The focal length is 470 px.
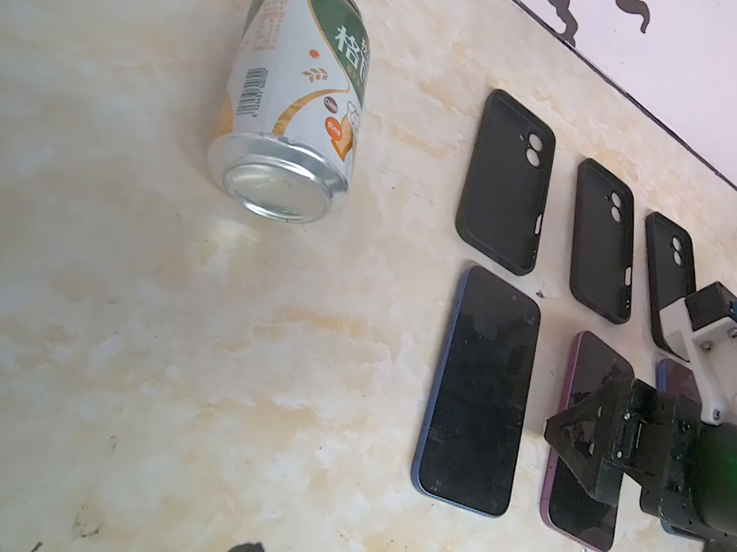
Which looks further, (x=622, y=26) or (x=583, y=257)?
(x=622, y=26)

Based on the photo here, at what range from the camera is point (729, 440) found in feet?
0.702

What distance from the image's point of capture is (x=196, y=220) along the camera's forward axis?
0.869 feet

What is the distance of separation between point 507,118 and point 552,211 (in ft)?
0.279

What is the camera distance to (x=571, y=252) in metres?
0.390

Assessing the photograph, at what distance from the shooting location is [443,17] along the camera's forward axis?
0.407 meters

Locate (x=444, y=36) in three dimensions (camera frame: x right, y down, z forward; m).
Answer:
(0.067, -0.186, 0.399)

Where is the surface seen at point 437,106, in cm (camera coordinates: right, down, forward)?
(5.7, -12.3, 37.0)

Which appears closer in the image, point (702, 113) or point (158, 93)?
point (158, 93)

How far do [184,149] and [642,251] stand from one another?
1.361 ft

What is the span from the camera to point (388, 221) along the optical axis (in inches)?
12.40

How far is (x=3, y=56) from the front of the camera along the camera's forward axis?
255 millimetres

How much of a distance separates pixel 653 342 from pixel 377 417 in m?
0.305

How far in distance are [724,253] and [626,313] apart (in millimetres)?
276

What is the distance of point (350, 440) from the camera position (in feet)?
0.851

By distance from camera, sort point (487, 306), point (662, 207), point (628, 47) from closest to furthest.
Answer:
1. point (487, 306)
2. point (662, 207)
3. point (628, 47)

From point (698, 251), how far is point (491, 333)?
1.227 ft

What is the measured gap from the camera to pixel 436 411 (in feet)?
0.911

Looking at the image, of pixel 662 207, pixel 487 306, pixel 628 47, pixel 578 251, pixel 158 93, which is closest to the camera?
pixel 158 93

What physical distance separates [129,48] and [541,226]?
282 millimetres

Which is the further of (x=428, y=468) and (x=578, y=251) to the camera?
(x=578, y=251)

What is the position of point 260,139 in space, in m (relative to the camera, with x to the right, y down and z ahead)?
(-0.043, -0.055, 0.227)

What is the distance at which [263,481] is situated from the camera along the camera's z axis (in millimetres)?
237
